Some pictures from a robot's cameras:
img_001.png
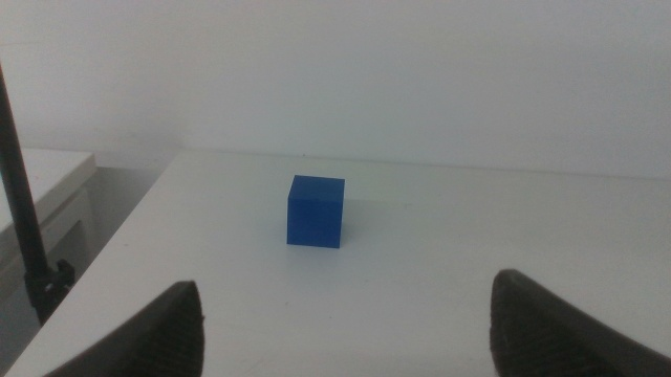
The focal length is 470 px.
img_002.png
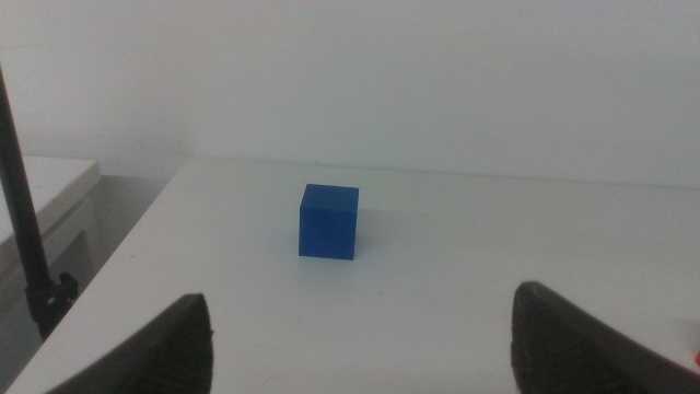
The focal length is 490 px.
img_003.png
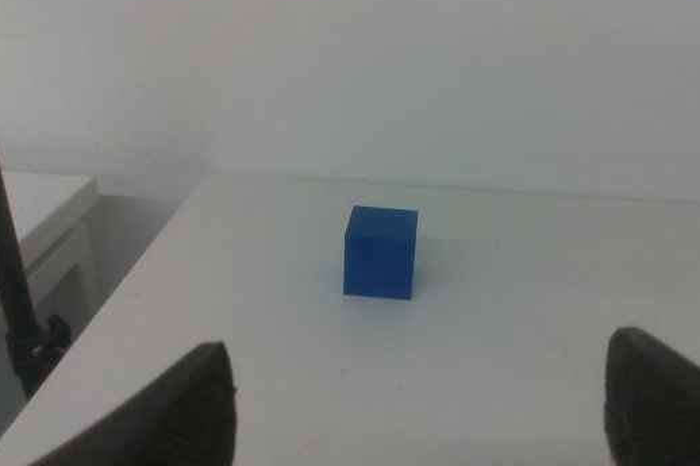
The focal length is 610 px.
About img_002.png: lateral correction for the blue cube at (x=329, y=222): Left
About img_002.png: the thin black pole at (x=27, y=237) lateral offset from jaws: Left: 28.6 cm
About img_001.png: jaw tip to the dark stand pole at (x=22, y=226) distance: 42.6 cm
